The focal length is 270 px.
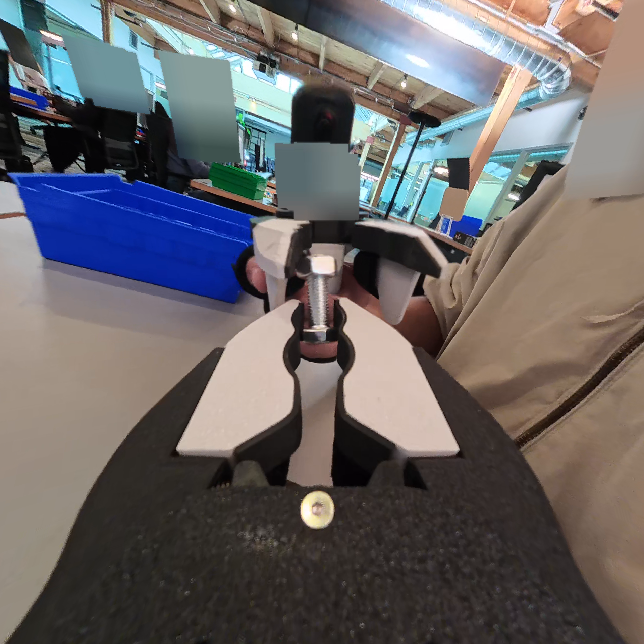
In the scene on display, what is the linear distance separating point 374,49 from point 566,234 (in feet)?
14.570

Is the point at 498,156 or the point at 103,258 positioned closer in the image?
the point at 103,258

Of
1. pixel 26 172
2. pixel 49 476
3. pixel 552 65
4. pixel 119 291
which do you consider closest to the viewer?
pixel 49 476

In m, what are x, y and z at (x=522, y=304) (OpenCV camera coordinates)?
(0.213, -0.018, 0.287)

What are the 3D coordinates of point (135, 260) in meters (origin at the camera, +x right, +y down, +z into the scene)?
(-0.260, -0.086, 0.376)

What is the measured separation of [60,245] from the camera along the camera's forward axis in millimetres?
361

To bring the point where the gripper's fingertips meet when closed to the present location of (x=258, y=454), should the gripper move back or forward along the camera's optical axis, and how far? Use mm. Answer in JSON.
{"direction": "back", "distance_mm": 77}

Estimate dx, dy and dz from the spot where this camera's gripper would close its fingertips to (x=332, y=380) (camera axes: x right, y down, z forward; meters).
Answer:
(0.014, 0.082, 0.191)

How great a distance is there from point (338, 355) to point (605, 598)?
24.0 centimetres

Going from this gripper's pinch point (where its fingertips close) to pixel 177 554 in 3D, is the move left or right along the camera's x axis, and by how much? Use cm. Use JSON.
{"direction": "left", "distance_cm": 2.2}

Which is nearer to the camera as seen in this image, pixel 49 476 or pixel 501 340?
pixel 49 476

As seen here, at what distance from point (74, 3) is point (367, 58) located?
538.1 cm

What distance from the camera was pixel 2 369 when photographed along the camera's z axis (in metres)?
0.217

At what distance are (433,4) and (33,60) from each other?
3939 millimetres

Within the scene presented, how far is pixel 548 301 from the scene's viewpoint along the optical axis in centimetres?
26.4

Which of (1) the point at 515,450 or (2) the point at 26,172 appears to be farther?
(2) the point at 26,172

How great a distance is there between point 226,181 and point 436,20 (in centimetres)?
300.9

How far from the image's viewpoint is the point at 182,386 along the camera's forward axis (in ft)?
0.259

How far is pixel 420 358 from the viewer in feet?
0.295

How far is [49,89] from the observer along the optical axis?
107.56 inches

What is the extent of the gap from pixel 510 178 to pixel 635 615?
5356 mm

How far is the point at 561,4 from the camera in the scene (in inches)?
103.63

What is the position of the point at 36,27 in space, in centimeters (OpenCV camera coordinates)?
(-486.1, -500.9, 459.8)

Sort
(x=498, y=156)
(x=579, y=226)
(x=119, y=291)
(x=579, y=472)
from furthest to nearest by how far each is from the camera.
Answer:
(x=498, y=156) → (x=119, y=291) → (x=579, y=226) → (x=579, y=472)

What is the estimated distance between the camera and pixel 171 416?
0.231 ft

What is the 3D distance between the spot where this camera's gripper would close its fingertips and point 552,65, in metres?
4.587

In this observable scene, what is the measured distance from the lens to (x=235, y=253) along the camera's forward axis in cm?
37.0
